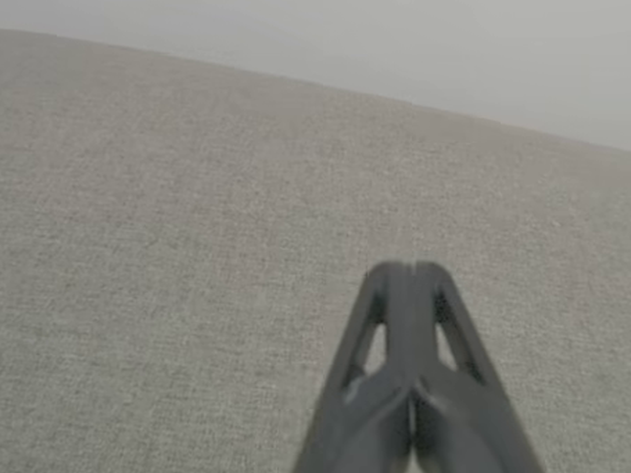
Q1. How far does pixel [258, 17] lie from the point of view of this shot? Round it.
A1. 26 inches

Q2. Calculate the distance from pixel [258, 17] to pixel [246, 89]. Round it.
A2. 8 inches

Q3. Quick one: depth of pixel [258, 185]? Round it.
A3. 14 inches

